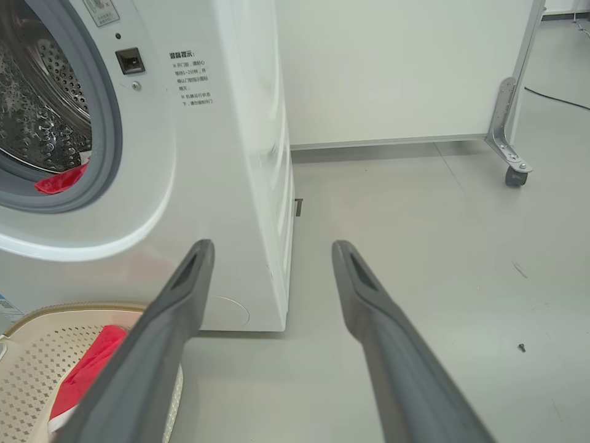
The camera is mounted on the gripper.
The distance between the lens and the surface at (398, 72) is 72.7 cm.
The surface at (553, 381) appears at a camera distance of 42.5 cm.
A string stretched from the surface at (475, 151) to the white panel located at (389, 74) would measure 35.2 cm.
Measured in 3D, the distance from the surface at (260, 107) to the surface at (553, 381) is 51.6 cm.
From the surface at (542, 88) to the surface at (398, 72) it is 89.4 cm.
